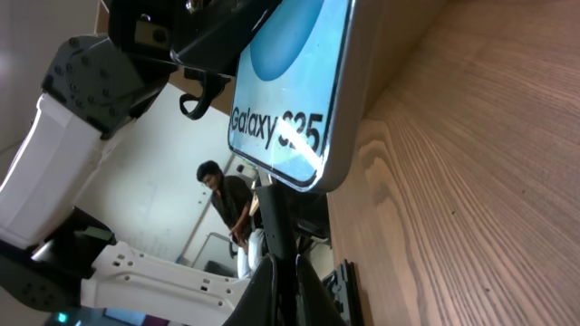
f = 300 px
How far does pixel (532,186) lie from the point of view of this shot? Answer in a sentence. -> I'd estimate 11.4 in.
Find the real distance, not the image one, between pixel (542,167) and pixel (532,186). Tell me briefly. -> ~0.9 in
Not the pixel distance, the real one: how far is pixel (222,266) from pixel (507,257)? Tell me briefly. -> Straight line: 122.7 in.
Pick the nearer of pixel (448,100) and pixel (542,167). Tell me briefly. -> Pixel (542,167), I think.
